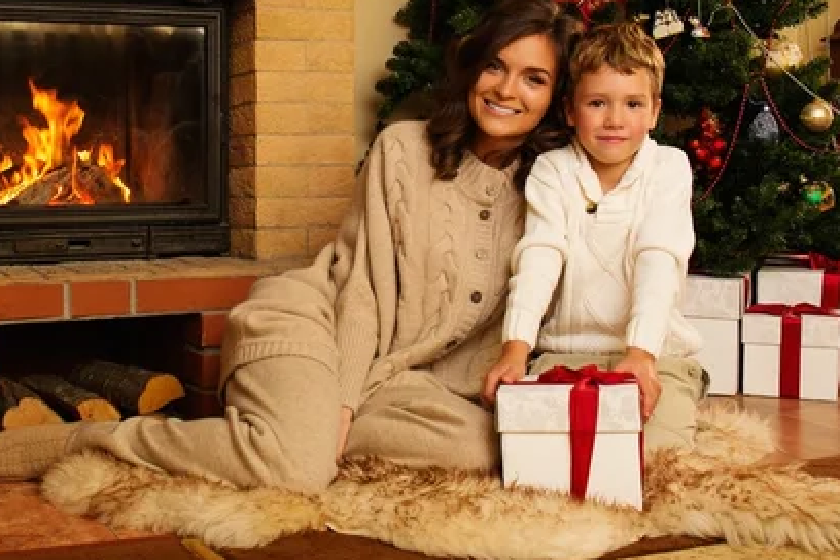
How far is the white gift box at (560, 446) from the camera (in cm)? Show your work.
Endpoints: (495, 432), (643, 432)
Actual span: about 22.4 cm
Apparent span = 643 - 495 = 148 px
Focal length: about 1300 px
Distance = focal length * actual span / apparent span = 1300 * 22.4 / 148 = 196.8 cm
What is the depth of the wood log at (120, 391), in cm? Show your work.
Endpoints: (68, 376), (183, 399)
Actual span: about 25.5 cm
Apparent span = sqrt((183 - 68)^2 + (399 - 376)^2) = 117 px
Distance = focal length * actual span / apparent span = 1300 * 25.5 / 117 = 283.3 cm
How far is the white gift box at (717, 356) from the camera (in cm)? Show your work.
Endpoints: (714, 317), (714, 396)
Actual span: about 18.6 cm
Apparent span = 396 - 317 = 79 px
Distance = focal length * actual span / apparent span = 1300 * 18.6 / 79 = 306.1 cm
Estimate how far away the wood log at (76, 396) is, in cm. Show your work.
Endpoints: (26, 376), (118, 420)
Actual span: about 22.2 cm
Apparent span = sqrt((118 - 26)^2 + (420 - 376)^2) = 102 px
Distance = focal length * actual span / apparent span = 1300 * 22.2 / 102 = 282.9 cm
